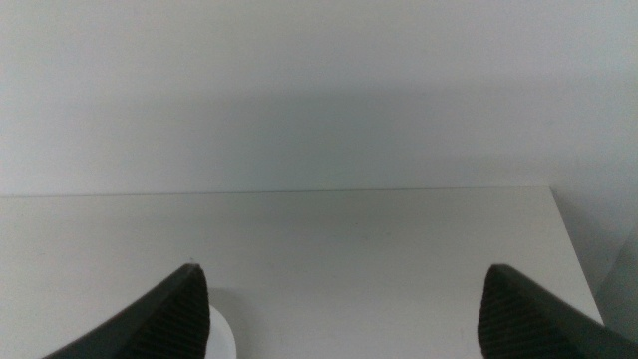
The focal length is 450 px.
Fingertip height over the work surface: 37 centimetres
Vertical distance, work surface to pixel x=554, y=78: 18 centimetres
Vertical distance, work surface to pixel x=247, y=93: 18 centimetres
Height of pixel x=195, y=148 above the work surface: 9 centimetres
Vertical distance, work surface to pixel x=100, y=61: 24 centimetres
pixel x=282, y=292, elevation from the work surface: 0 centimetres
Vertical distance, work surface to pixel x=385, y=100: 16 centimetres
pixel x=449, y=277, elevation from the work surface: 0 centimetres
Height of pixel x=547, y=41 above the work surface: 23 centimetres
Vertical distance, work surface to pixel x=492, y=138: 9 centimetres
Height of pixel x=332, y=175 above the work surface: 3 centimetres
